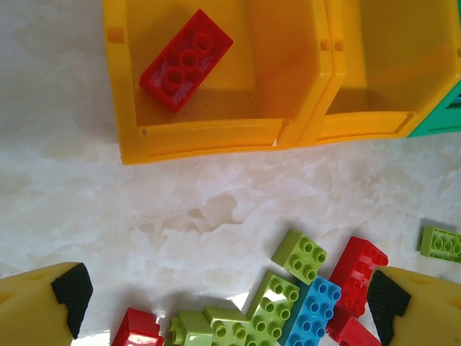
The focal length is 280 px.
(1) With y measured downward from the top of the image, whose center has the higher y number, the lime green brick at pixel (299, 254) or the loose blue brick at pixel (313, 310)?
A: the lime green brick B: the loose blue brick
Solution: B: the loose blue brick
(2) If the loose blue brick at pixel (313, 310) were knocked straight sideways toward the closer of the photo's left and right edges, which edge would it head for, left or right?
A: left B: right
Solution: B: right
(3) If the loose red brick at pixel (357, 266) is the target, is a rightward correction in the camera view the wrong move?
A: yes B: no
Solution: B: no
